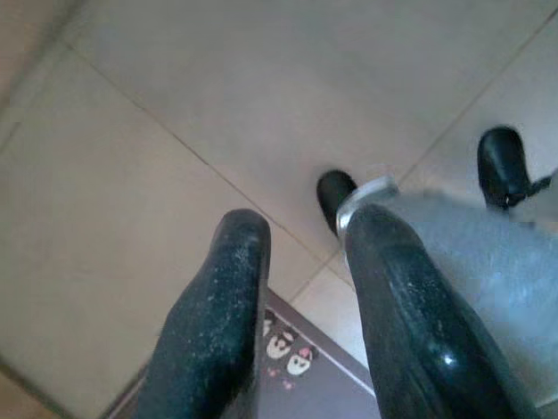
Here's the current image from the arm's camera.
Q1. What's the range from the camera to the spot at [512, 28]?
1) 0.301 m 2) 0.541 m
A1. 2

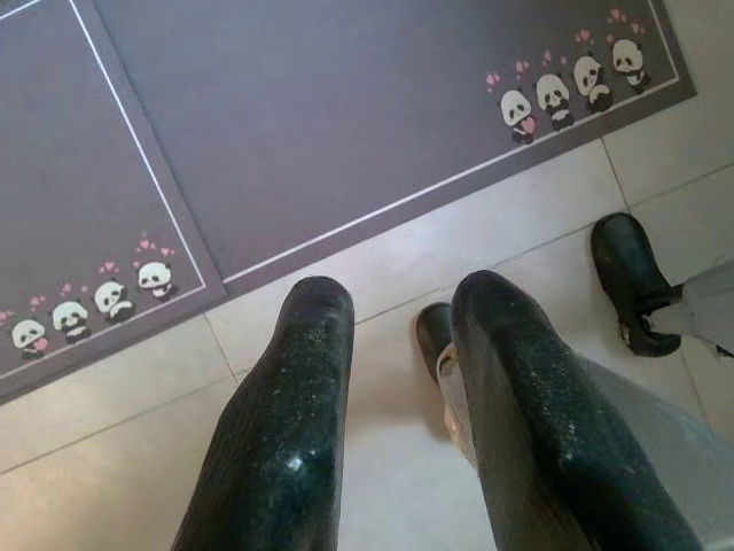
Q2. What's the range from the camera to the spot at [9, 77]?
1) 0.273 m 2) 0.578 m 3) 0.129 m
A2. 2

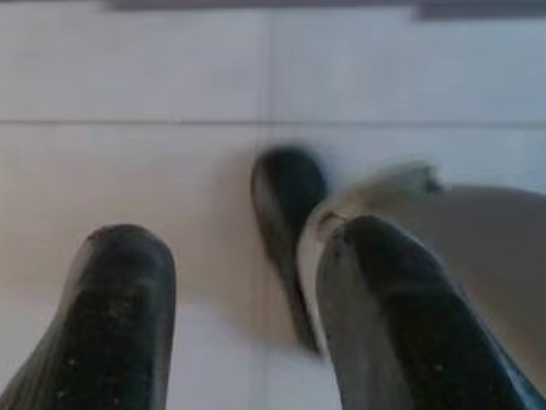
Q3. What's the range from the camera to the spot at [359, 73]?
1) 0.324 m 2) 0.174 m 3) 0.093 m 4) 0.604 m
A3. 4

